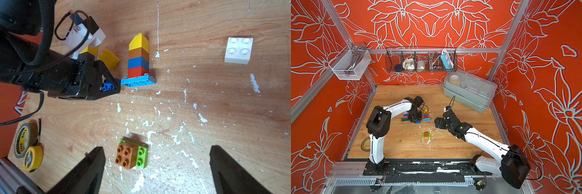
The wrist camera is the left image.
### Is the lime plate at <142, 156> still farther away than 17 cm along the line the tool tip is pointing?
No

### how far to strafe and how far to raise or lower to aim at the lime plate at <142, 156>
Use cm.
Left: 2.8 cm / down: 12.4 cm

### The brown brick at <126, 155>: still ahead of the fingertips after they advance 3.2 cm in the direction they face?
Yes

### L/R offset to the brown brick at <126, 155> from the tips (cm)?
Left: 5.4 cm

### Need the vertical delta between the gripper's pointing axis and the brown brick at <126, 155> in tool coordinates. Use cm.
Down: 11.3 cm

